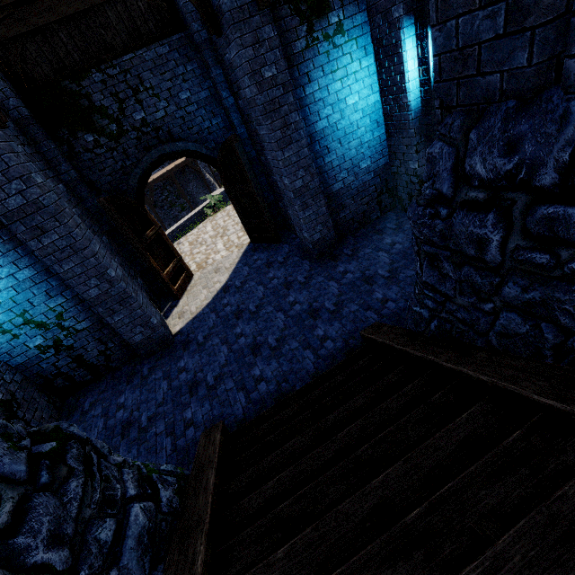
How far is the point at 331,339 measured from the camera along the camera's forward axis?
224 inches

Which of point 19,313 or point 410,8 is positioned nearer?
point 410,8

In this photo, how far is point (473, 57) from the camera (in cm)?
204

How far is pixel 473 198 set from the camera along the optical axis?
2252mm

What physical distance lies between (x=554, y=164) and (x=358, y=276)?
515cm

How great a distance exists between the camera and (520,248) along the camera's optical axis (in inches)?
83.0

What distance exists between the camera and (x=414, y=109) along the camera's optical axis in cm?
643

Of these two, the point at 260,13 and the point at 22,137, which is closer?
the point at 260,13

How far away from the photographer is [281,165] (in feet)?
21.7

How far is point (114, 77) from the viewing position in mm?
7301

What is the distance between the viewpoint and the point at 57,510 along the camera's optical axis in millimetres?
2043

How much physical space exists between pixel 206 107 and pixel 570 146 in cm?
889

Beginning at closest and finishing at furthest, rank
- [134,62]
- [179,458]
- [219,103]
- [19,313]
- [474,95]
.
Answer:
[474,95]
[179,458]
[19,313]
[134,62]
[219,103]

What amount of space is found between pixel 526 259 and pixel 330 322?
416cm

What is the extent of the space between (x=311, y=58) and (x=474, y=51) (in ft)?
17.5

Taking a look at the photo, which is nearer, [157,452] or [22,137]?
[157,452]

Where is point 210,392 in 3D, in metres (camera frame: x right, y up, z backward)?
(-1.54, -2.09, -5.75)

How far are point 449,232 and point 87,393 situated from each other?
8.48 meters

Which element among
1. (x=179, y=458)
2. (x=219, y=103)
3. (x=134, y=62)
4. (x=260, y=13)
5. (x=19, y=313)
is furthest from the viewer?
(x=219, y=103)

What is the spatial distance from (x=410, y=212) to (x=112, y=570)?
12.8ft

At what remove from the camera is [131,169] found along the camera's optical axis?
8266 mm

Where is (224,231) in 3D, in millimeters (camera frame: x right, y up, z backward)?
(-2809, 2490, -12750)

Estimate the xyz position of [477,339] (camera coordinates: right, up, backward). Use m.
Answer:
(1.90, -0.52, -2.88)
